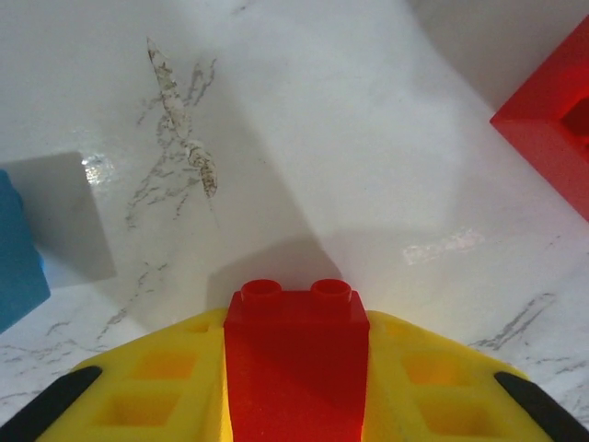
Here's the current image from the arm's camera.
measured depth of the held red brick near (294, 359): 3.0 in.
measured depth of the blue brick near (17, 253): 3.1 in.
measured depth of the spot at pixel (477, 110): 3.2 in.
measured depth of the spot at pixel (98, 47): 3.0 in.
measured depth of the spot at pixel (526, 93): 2.9 in.
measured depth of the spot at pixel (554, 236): 3.5 in.
